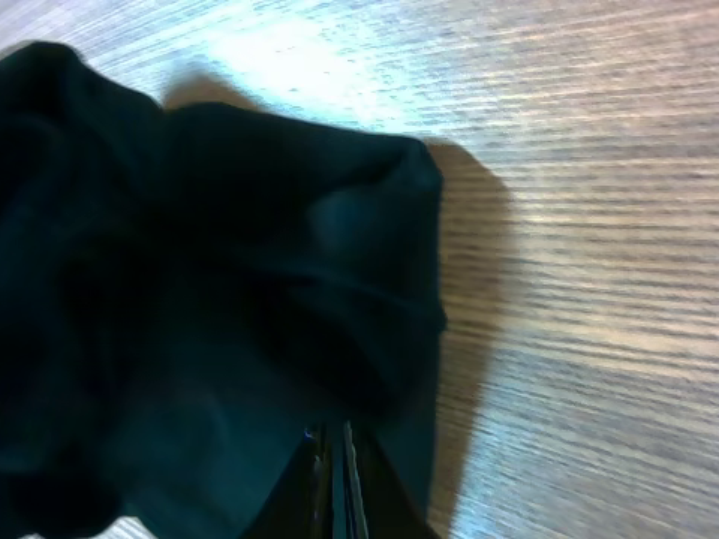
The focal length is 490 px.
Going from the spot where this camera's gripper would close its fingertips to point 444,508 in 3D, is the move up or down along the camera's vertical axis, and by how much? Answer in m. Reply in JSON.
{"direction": "down", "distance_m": 0.042}

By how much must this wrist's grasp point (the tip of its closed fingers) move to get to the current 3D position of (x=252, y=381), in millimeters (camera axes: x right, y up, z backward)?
(-28, 2, -45)

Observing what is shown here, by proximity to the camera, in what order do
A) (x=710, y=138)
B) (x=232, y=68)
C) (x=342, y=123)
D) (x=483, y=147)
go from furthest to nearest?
(x=232, y=68) > (x=342, y=123) > (x=483, y=147) > (x=710, y=138)

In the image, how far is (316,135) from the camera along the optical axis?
15.1 cm

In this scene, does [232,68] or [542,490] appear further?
[232,68]

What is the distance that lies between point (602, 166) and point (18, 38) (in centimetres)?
30.3

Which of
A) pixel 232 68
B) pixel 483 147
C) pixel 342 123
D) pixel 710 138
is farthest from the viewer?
pixel 232 68

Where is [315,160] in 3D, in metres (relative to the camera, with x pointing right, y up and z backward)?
(-0.013, 0.033, -0.147)

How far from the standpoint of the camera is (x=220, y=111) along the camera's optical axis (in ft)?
0.523

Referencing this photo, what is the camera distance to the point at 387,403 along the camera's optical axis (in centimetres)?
13.8

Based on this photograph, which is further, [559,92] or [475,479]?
[475,479]

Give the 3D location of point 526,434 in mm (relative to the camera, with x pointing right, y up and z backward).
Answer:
(47, -47, -138)

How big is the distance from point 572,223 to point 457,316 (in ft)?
0.134

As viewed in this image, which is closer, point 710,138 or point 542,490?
point 710,138

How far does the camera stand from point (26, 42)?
255 millimetres

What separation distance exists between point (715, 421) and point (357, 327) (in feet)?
0.292

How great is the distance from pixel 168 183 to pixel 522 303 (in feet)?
0.372

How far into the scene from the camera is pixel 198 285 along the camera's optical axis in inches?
5.97

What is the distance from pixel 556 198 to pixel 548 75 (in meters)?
0.030

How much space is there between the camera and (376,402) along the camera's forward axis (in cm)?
13.8

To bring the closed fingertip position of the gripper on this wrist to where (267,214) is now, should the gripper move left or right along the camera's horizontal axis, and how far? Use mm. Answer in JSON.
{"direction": "left", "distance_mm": 26}

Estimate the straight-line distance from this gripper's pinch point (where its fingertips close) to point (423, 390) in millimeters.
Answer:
51

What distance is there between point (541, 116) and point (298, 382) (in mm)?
97

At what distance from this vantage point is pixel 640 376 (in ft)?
0.394

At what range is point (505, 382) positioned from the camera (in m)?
0.139

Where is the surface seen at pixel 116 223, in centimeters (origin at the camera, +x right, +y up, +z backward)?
(-7.6, 1.4, -14.9)

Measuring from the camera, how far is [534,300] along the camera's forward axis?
131 mm
